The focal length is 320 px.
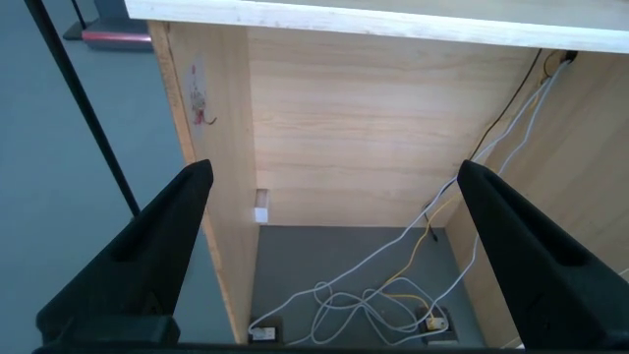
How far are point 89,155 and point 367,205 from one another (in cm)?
105.4

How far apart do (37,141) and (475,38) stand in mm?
1569

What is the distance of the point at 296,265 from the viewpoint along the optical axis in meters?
1.119

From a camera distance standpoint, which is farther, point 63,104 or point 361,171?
point 63,104

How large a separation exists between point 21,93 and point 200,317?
1286 millimetres

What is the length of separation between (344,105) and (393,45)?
18.6 cm

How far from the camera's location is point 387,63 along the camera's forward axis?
78.8 centimetres

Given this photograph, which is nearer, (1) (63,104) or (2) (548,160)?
(2) (548,160)

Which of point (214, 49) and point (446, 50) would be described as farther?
point (446, 50)

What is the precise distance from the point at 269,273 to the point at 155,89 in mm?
1035

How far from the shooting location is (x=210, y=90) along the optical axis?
419 millimetres

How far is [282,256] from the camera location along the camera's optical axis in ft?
3.726

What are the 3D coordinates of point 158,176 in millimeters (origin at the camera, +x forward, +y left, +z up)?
(1252, 586, 37)

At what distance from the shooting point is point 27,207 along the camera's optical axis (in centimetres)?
111.9

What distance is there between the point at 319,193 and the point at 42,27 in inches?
30.68

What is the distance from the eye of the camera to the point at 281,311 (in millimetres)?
1025

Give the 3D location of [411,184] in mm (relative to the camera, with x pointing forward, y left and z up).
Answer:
(1096, -322, 6)

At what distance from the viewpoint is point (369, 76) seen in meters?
0.808

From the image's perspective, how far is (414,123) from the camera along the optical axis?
36.18 inches

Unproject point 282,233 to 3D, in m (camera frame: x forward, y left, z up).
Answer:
(1.191, 0.112, -0.170)

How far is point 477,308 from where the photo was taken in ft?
3.518

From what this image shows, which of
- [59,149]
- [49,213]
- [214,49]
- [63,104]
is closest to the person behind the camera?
[214,49]

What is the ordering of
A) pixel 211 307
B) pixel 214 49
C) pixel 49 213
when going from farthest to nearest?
pixel 49 213
pixel 211 307
pixel 214 49
